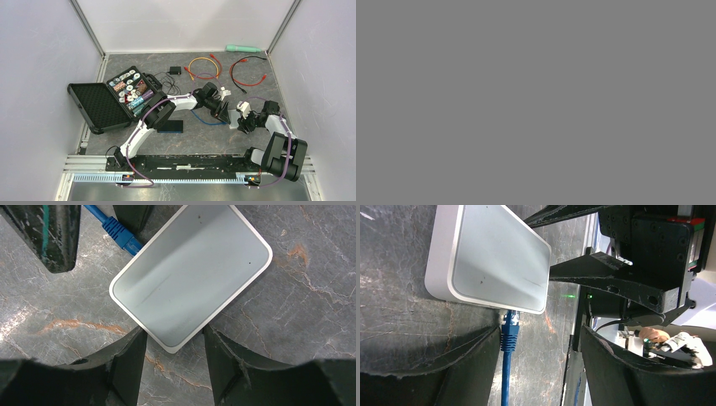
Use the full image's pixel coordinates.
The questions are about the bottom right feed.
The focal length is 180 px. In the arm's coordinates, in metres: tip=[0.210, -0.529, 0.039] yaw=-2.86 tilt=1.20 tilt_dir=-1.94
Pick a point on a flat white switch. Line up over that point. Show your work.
Flat white switch: pixel (494, 259)
Spot straight below the gripper: (509, 325)
Gap right in the picture ≈ -0.041 m
Gap up in the picture ≈ 0.050 m
Picture right, in the arm's axes = (cos(yaw), sin(yaw)) = (cos(-2.86), sin(-2.86)) = (-0.961, -0.278)
Picture up, in the arm's axes = (-sin(yaw), cos(yaw)) = (0.278, -0.961)
Move = gap right × picture right + gap up × picture up = -0.041 × (-0.961, -0.278) + 0.050 × (0.278, -0.961) = (0.053, -0.037) m
Target = tip + move = (0.210, -0.529) + (0.053, -0.037) = (0.263, -0.566) m
Distance to move = √(0.053² + (-0.037)²) = 0.065 m
Lined up before the move (within 0.02 m)? 0.065 ≥ 0.02, so no
